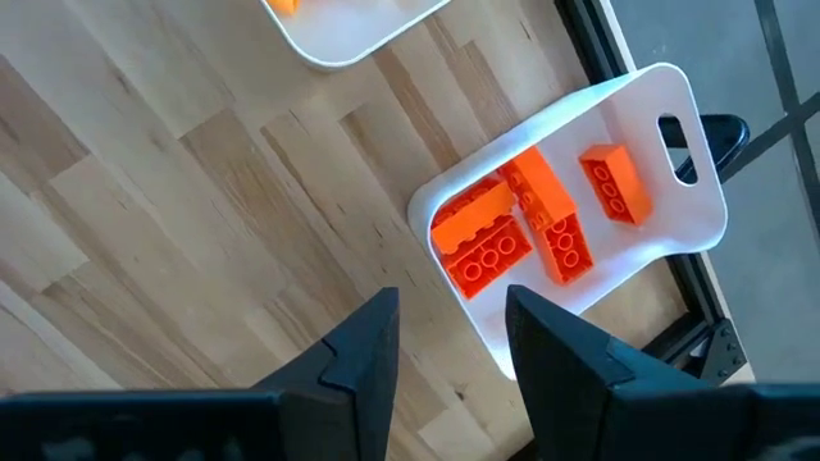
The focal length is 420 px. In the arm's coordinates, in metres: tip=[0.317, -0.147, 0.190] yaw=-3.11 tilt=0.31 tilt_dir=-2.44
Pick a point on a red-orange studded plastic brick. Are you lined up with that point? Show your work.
Red-orange studded plastic brick: at (545, 200)
Spot straight below the gripper: (365, 210)
Error right in the image ~ 0.114 m
Error up in the image ~ 0.009 m
Image right, in the arm's axes = (cos(yaw), sin(yaw)) = (cos(-3.11), sin(-3.11)) = (-1.000, -0.032)
Image up, in the arm's axes = (-sin(yaw), cos(yaw)) = (0.032, -1.000)
Move = error right * image right + error up * image up = 0.114 * (-1.000, -0.032) + 0.009 * (0.032, -1.000) = (-0.114, -0.013) m
Target = tip + move = (0.317, -0.147) + (-0.114, -0.013) = (0.203, -0.160) m
Distance to move = sqrt((-0.114)**2 + (-0.013)**2) = 0.115 m
Lined up (within 0.02 m)? 0.115 >= 0.02, so no
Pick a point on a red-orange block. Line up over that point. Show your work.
Red-orange block: at (607, 164)
Spot straight below the gripper: (365, 210)
Error right in the image ~ 0.178 m
Error up in the image ~ 0.033 m
Image right, in the arm's axes = (cos(yaw), sin(yaw)) = (cos(-3.11), sin(-3.11)) = (-1.000, -0.032)
Image up, in the arm's axes = (-sin(yaw), cos(yaw)) = (0.032, -1.000)
Move = error right * image right + error up * image up = 0.178 * (-1.000, -0.032) + 0.033 * (0.032, -1.000) = (-0.177, -0.039) m
Target = tip + move = (0.317, -0.147) + (-0.177, -0.039) = (0.140, -0.186) m
Distance to move = sqrt((-0.177)**2 + (-0.039)**2) = 0.181 m
Lined up before the move (within 0.02 m)? 0.181 >= 0.02, so no
